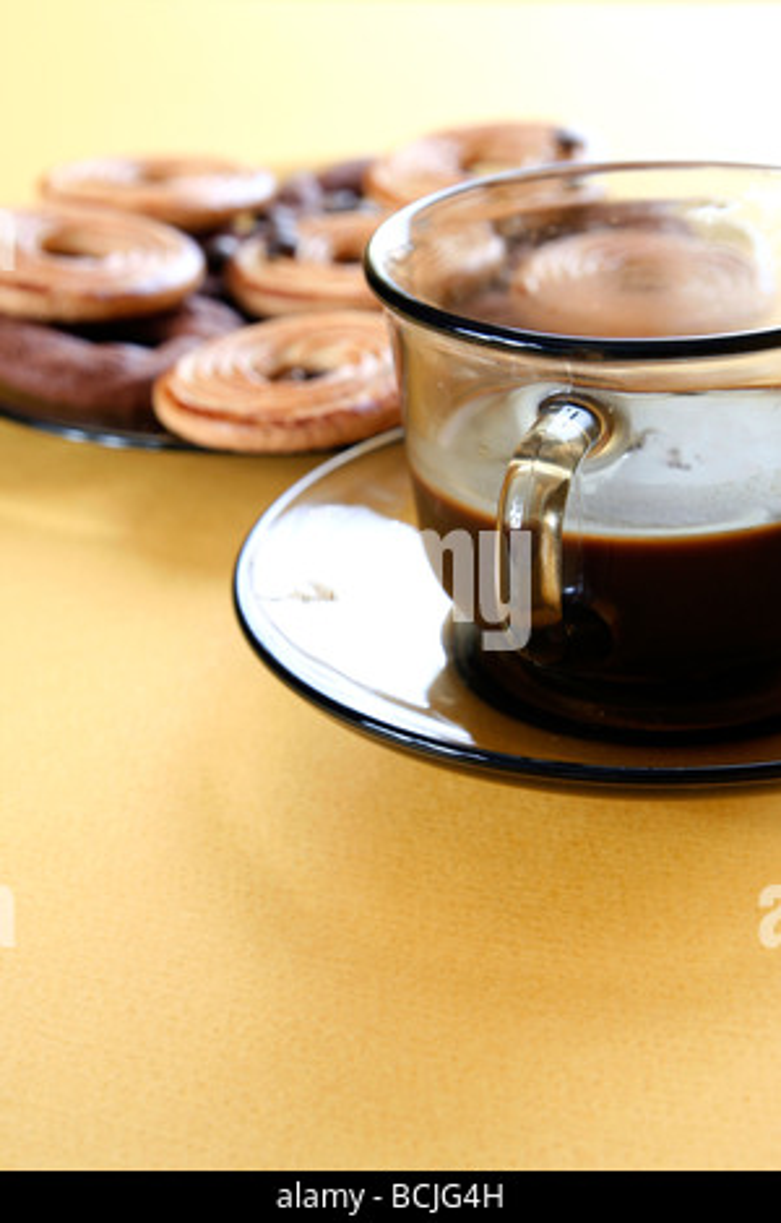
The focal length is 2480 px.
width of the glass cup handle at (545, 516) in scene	1 centimetre.
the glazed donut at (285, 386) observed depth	57 centimetres.
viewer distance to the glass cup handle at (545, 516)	42 centimetres.
